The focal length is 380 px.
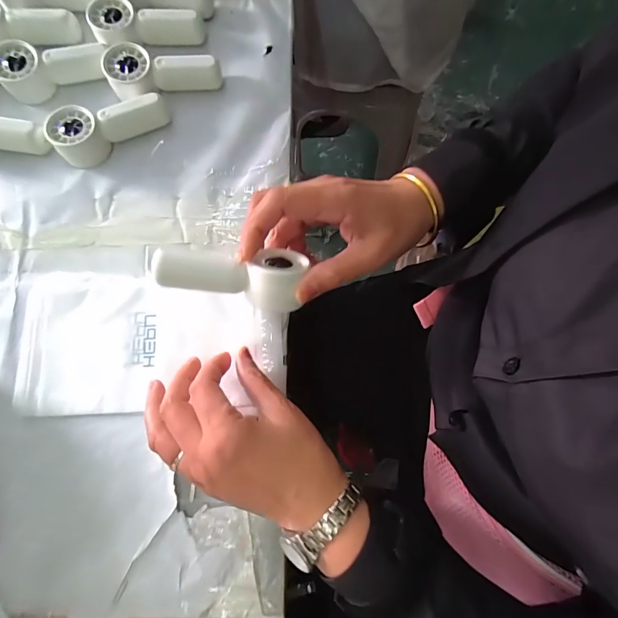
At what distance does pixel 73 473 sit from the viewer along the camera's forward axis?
0.32 meters

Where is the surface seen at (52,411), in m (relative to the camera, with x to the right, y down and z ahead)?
(-0.223, 0.089, 0.327)

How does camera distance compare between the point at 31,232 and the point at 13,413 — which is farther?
the point at 31,232

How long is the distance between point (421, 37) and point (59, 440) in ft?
2.30

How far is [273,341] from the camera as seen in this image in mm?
332

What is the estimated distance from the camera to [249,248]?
10.08 inches

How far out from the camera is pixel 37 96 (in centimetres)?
39.3

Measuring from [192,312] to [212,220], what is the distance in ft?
0.31

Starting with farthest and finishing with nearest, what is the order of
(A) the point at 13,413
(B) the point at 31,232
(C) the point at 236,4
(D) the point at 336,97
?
(D) the point at 336,97 → (C) the point at 236,4 → (B) the point at 31,232 → (A) the point at 13,413

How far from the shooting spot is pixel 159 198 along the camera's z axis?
37.4 cm

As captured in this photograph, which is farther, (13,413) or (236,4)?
(236,4)

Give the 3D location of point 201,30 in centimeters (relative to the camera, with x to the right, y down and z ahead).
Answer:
(-11.3, -29.3, 39.6)

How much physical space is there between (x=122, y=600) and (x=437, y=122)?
1.36 metres

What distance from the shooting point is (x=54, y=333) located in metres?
0.34

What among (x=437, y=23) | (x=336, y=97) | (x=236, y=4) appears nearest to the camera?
(x=236, y=4)

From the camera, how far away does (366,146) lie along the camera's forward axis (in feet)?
3.82

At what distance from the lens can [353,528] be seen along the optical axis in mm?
235

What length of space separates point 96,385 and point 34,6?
0.40 meters

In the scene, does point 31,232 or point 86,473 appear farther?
point 31,232

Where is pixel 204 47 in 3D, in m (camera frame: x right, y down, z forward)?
(-0.113, -0.282, 0.405)

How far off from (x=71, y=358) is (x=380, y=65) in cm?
63.5

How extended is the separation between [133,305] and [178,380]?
0.10 metres

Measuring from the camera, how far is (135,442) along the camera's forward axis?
0.32m
